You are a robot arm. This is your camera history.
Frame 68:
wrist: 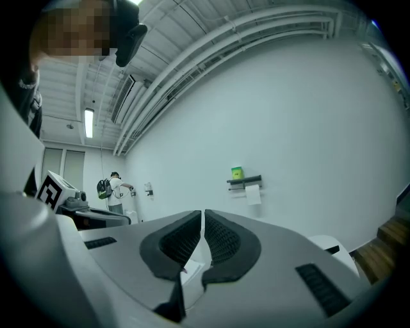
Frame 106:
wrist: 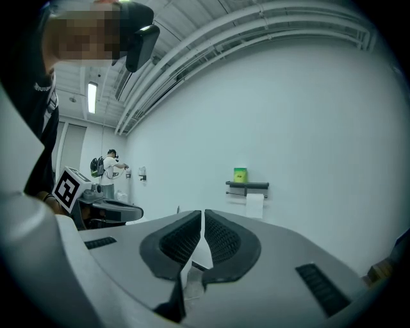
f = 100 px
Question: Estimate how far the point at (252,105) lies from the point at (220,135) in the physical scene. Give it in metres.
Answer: 0.4 m.

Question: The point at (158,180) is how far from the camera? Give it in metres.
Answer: 1.4 m.

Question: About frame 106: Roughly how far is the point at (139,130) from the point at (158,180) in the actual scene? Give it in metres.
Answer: 1.7 m.

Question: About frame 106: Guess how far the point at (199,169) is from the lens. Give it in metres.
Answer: 0.9 m.

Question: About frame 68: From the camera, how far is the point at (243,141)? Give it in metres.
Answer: 0.9 m.

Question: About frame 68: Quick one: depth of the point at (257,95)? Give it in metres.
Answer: 0.8 m.

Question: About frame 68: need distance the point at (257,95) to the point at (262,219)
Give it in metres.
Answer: 1.2 m.

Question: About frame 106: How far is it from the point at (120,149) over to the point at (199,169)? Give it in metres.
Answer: 3.6 m.

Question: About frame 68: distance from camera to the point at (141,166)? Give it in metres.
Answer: 2.2 m.

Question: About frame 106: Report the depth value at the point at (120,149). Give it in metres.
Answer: 2.9 m.

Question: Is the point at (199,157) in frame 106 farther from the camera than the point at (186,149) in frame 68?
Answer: No.

